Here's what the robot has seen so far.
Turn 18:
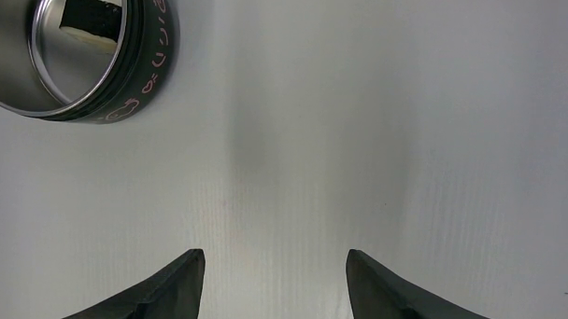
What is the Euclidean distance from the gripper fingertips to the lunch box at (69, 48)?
23.5 cm.

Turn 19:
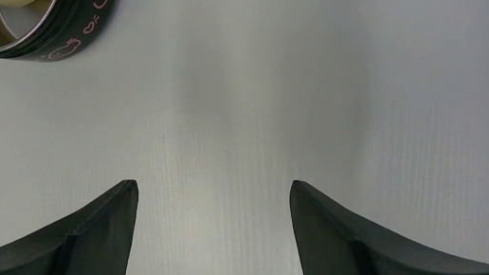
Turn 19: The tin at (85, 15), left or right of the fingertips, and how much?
8.4 cm to the left.

